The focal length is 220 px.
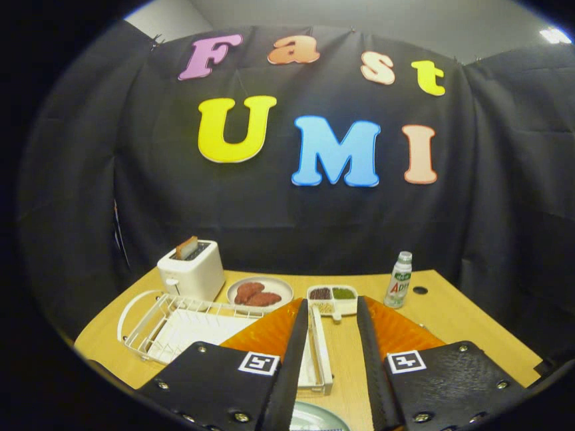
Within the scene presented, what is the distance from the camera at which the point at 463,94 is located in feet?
2.211

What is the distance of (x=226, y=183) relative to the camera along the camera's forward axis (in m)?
0.800

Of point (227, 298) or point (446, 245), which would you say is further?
point (446, 245)

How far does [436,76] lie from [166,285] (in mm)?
1483

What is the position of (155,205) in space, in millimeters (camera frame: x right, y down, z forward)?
(-569, -44, 802)

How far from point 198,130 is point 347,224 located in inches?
29.26

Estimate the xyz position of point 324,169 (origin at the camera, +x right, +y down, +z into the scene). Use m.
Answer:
(0.134, -0.201, 0.797)

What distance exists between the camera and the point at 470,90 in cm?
64.7

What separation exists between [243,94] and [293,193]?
518 millimetres

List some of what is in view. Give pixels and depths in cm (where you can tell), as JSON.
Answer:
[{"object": "small bottle", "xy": [400, 280], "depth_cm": 47.2}, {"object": "narrow white basket", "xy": [320, 352], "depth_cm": 26.9}, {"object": "white toaster", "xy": [192, 273], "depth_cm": 48.8}, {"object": "white wire dish rack", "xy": [170, 323]}, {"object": "wooden table", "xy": [471, 334], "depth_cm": 31.2}]

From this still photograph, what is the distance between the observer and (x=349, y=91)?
0.741 meters

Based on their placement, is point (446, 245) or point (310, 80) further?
point (446, 245)

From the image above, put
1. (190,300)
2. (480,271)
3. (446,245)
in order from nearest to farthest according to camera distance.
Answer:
(190,300), (480,271), (446,245)

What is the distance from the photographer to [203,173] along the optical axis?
791mm

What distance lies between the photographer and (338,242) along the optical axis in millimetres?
843

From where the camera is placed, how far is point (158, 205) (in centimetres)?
80.1

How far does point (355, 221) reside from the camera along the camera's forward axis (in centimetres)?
83.1

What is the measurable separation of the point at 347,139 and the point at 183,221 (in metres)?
0.745
